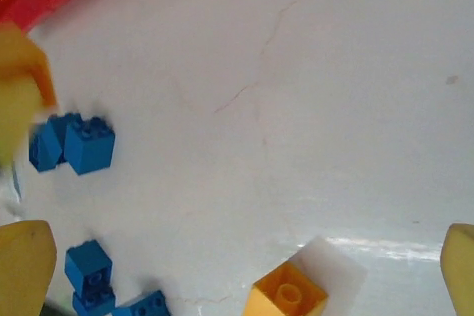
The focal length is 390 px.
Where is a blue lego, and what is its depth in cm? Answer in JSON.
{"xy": [88, 263], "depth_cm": 39.0}
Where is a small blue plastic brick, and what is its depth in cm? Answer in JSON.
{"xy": [90, 138], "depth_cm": 34.4}
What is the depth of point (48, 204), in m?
0.503
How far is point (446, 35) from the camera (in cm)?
16.0
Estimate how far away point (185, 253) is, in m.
0.307
